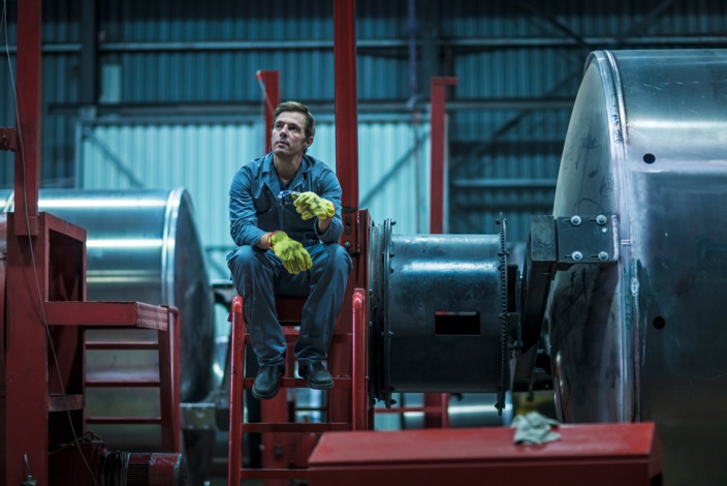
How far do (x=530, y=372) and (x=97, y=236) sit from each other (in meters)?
4.20

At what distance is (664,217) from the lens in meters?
4.69

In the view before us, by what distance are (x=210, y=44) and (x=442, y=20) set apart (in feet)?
13.0

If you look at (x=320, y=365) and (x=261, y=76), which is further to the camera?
(x=261, y=76)

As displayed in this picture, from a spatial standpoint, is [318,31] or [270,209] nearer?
[270,209]

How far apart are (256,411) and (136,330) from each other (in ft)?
4.86

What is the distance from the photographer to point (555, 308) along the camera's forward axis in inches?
232

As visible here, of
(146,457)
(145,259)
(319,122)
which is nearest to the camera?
(146,457)

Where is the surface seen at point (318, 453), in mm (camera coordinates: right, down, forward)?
(-151, 708, 3242)

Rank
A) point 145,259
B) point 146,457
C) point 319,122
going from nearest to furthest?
point 146,457 < point 145,259 < point 319,122

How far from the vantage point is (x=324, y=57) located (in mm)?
16250

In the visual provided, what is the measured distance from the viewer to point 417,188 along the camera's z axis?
49.1ft

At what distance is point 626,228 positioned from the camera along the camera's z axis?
4.77 metres

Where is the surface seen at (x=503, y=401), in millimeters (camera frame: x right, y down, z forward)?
(858, 972, 5898)

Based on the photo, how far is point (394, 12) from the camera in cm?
1636

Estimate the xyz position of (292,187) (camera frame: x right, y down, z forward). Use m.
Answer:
(-0.40, -0.31, 5.42)

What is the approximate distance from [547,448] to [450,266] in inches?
103

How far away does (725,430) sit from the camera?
4633mm

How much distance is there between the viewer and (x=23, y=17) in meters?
5.52

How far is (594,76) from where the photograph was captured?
217 inches

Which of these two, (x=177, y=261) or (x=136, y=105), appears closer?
(x=177, y=261)

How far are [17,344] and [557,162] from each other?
39.5ft

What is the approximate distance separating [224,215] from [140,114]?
2.30 meters
